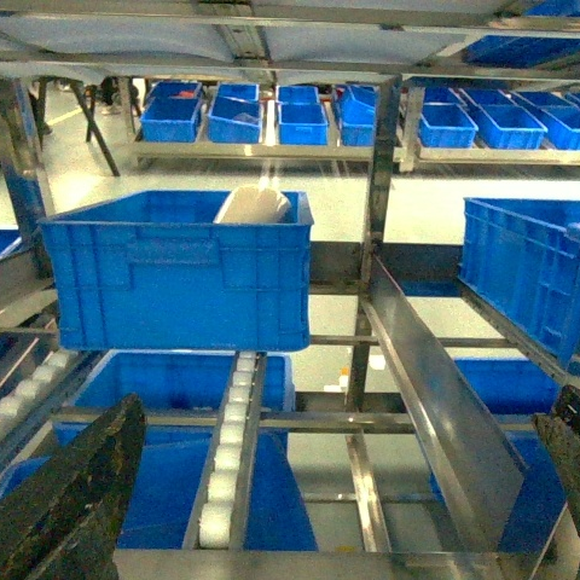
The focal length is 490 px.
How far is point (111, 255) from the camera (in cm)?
56.6
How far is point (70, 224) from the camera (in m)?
0.55
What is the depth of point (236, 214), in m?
0.84
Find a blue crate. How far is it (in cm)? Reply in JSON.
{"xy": [152, 277], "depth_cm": 57.7}
